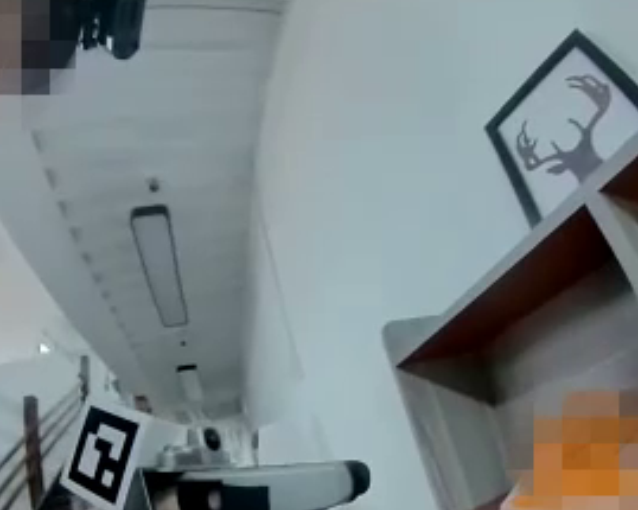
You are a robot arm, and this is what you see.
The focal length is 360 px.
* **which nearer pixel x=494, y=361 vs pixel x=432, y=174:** Pixel x=494, y=361.
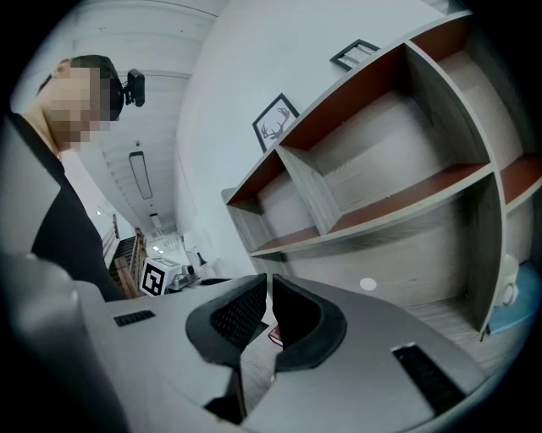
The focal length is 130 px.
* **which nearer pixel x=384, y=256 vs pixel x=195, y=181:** Pixel x=384, y=256.
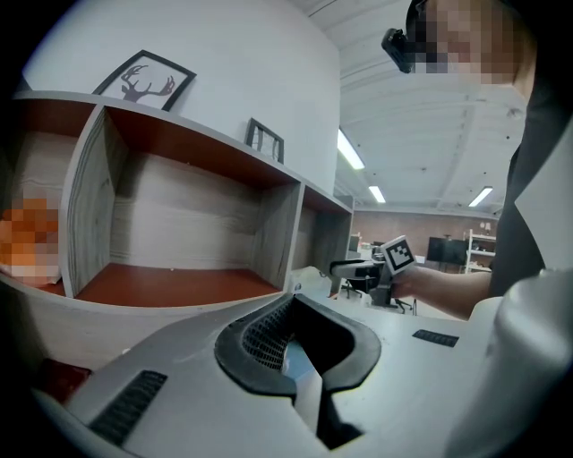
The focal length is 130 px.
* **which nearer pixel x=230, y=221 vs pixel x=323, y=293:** Pixel x=230, y=221.
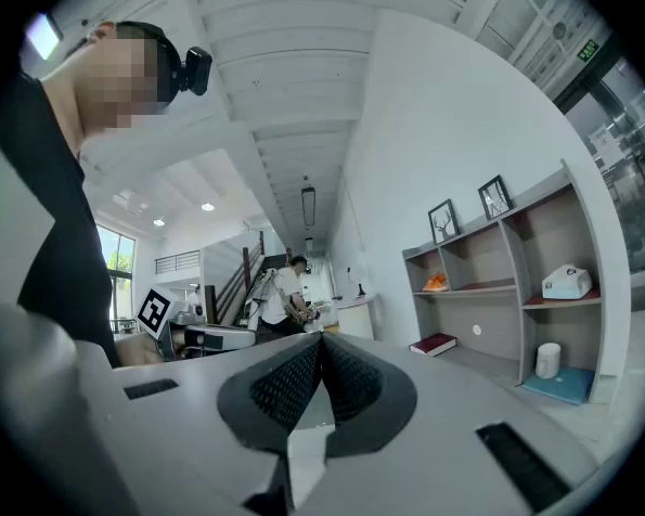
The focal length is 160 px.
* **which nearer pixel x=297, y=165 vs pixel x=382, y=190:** Pixel x=382, y=190.
